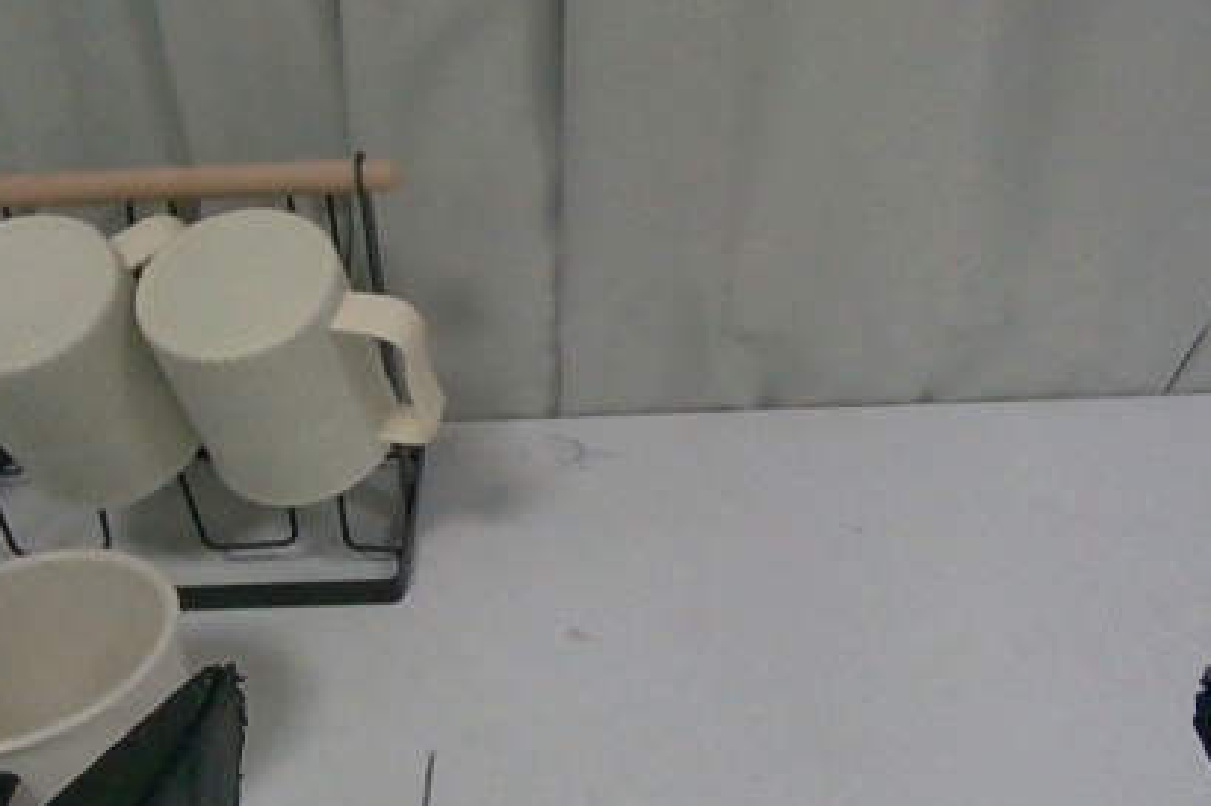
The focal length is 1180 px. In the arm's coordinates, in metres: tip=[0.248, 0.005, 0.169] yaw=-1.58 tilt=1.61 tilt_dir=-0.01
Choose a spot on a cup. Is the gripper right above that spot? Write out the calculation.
Cup: at (261, 335)
Spot straight below the gripper: below the picture
Offset right in the picture ≈ -0.124 m
Offset up in the picture ≈ 0.297 m
Picture right, in the arm's axes = (cos(yaw), sin(yaw)) = (cos(-1.58), sin(-1.58)) = (-0.009, -1.000)
Picture up, in the arm's axes = (-sin(yaw), cos(yaw)) = (1.000, -0.009)
Move = offset right · picture right + offset up · picture up = -0.124 · (-0.009, -1.000) + 0.297 · (1.000, -0.009) = (0.298, 0.121) m
New position = tip + move = (0.248, 0.005) + (0.298, 0.121) = (0.546, 0.126) m
Distance to move = √(0.298² + 0.121²) = 0.322 m
Lined up (within 0.02 m)? 0.322 ≥ 0.02, so no
